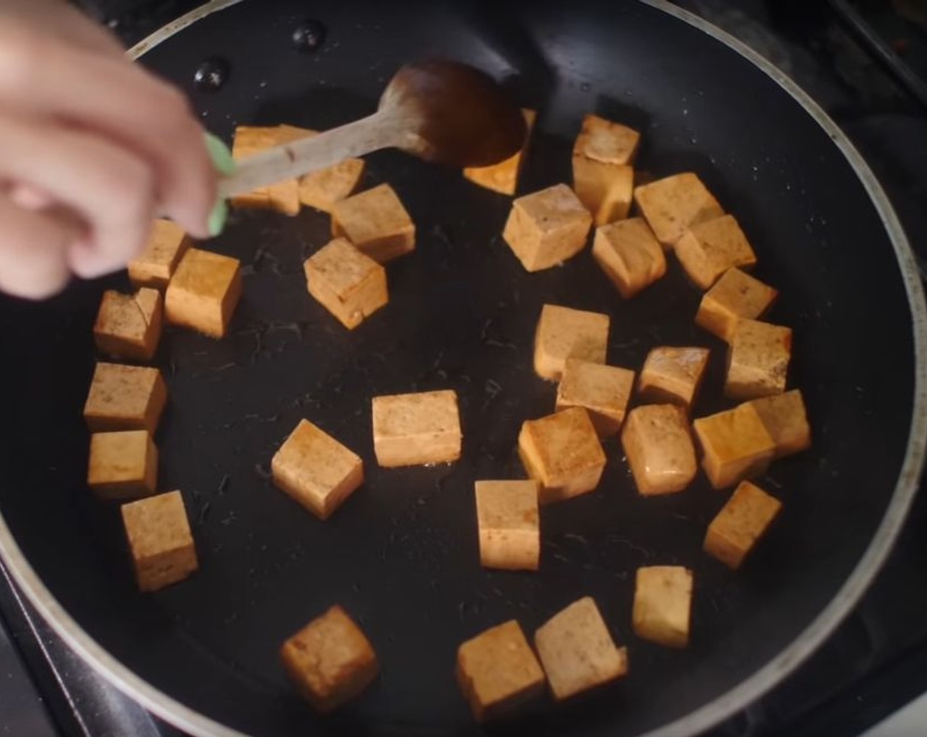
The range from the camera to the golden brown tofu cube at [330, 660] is 470mm.
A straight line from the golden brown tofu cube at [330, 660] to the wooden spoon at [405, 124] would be 189mm long.
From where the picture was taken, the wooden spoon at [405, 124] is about 529mm away.
